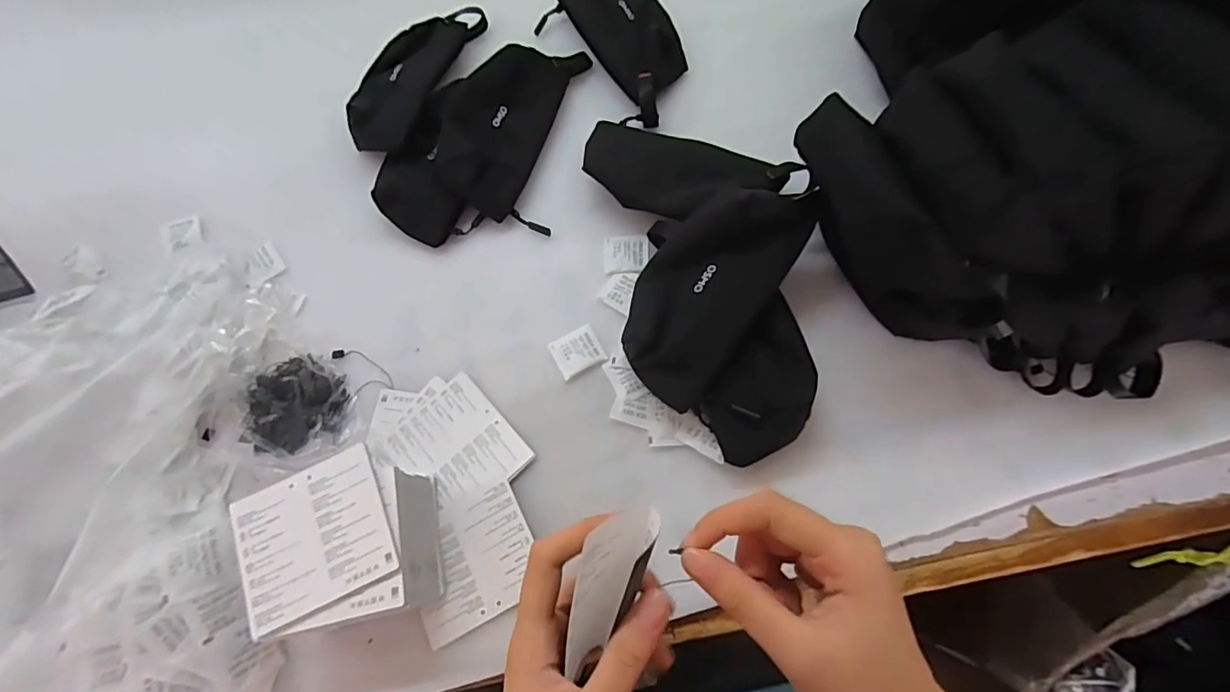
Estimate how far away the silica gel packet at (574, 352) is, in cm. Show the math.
Edge pixels: (555, 362), (598, 340)
True span ≈ 4.3 cm
Span in pixels = sqrt((598 - 555)^2 + (362 - 340)^2) = 48 px
Focal length ≈ 520 px
Distance from the camera = focal length * true span / span in pixels = 520 * 4.3 / 48 = 46.6 cm
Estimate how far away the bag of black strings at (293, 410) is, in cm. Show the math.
Edge pixels: (247, 398), (351, 398)
True span ≈ 8.7 cm
Span in pixels = 351 - 247 = 104 px
Distance from the camera = focal length * true span / span in pixels = 520 * 8.7 / 104 = 43.5 cm
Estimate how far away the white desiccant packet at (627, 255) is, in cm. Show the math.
Edge pixels: (603, 255), (651, 255)
True span ≈ 4.6 cm
Span in pixels = 651 - 603 = 48 px
Distance from the camera = focal length * true span / span in pixels = 520 * 4.6 / 48 = 49.8 cm
